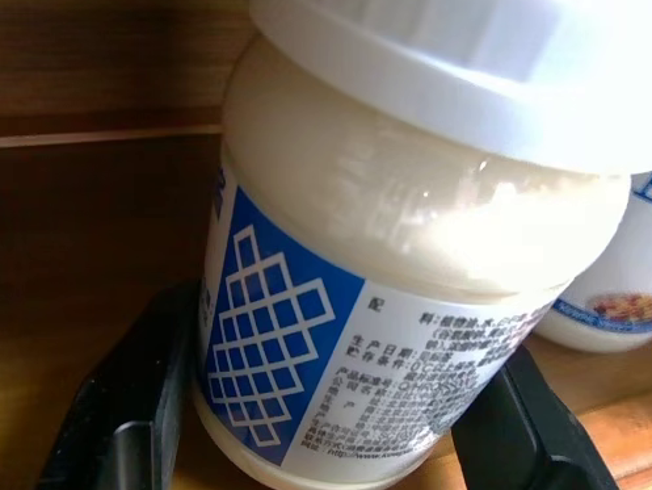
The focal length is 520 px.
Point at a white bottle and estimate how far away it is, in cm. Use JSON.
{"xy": [438, 128], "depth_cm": 5.2}
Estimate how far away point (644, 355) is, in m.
0.14
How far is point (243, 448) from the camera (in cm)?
9.1
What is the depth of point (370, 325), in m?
0.06
